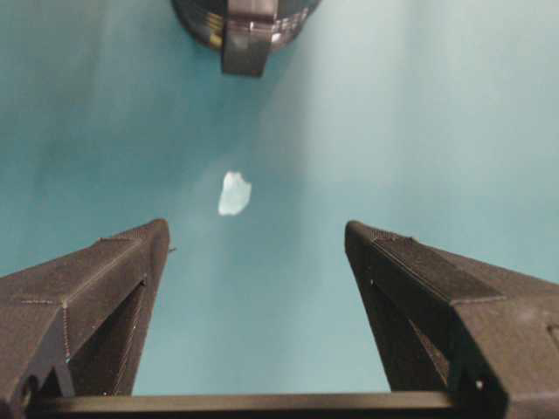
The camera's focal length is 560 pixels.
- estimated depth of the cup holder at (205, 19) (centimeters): 22.4
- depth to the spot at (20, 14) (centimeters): 24.1
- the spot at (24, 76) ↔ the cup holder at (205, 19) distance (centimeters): 8.2
